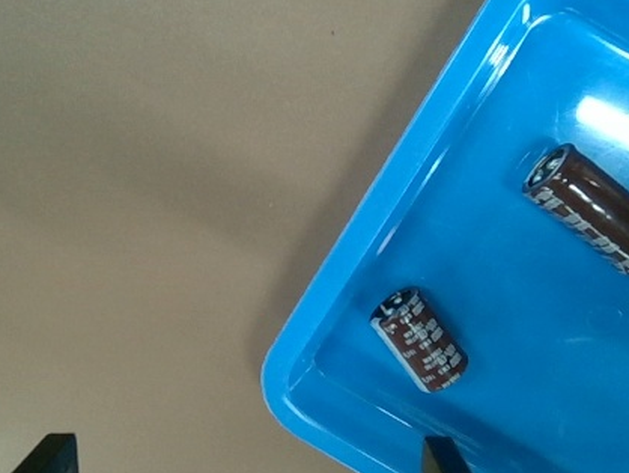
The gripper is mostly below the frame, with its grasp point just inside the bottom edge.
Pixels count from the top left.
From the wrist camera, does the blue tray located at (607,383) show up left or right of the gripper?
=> Right.
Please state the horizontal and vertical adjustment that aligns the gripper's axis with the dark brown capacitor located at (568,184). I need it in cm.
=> Right 13.1cm; up 8.1cm.
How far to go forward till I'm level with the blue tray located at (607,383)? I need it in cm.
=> Around 13.7cm.
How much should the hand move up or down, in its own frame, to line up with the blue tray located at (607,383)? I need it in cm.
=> Down 2.1cm.
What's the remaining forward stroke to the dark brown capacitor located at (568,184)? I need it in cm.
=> Around 9.3cm.
